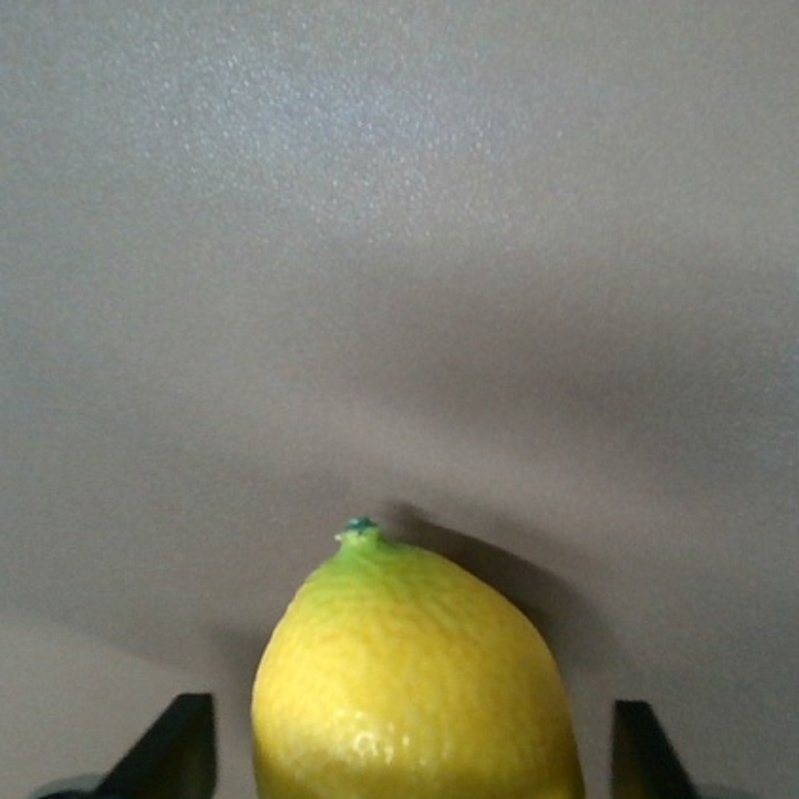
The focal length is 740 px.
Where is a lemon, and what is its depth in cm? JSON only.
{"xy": [419, 765], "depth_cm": 11.2}
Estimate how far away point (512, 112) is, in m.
0.14
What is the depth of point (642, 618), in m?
0.16
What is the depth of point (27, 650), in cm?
18.0
